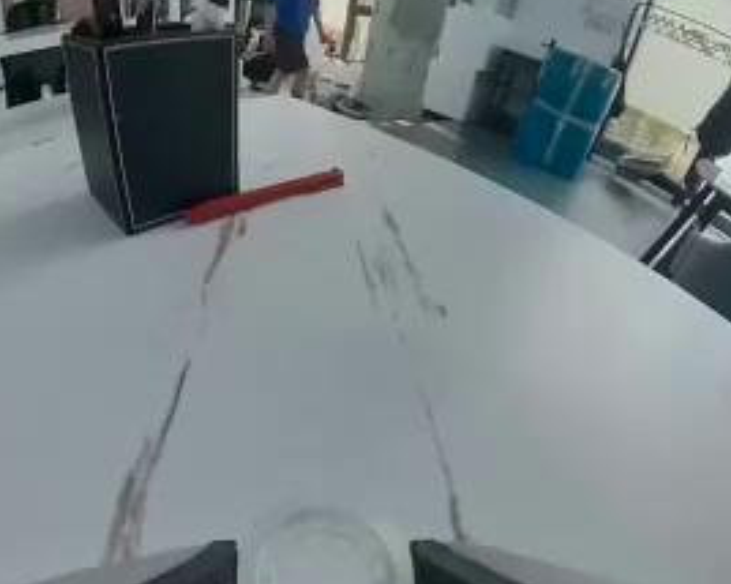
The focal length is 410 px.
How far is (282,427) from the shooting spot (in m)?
0.16

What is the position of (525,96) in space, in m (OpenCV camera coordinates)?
(1.527, -1.869, 3.744)

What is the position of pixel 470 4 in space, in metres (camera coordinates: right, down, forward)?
(1.007, -2.676, 3.491)

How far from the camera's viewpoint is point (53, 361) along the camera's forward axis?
0.16 metres

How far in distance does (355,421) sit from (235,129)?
20.9 cm

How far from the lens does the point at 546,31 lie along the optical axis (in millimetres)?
3498

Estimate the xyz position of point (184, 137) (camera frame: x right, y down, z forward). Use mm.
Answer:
(-111, -99, 239)

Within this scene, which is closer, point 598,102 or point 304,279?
point 304,279

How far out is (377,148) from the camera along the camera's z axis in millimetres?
443

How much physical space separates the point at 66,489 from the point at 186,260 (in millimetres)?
150

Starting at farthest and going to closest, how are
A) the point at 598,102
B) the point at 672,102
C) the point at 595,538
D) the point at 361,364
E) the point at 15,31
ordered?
the point at 672,102, the point at 598,102, the point at 15,31, the point at 361,364, the point at 595,538

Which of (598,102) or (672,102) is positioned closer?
(598,102)

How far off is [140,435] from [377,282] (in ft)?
0.52

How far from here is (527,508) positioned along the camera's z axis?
14.9 cm

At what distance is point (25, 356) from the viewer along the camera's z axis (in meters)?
0.16

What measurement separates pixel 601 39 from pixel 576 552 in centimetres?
439.4

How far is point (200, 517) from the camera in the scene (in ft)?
0.40

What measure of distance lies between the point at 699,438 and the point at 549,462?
11.3 centimetres

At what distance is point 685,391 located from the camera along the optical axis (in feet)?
0.73

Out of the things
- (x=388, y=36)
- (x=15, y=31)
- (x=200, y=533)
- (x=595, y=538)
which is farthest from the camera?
(x=388, y=36)

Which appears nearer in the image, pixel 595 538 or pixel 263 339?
pixel 595 538

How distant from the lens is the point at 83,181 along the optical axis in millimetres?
297

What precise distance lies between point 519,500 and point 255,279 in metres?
0.18
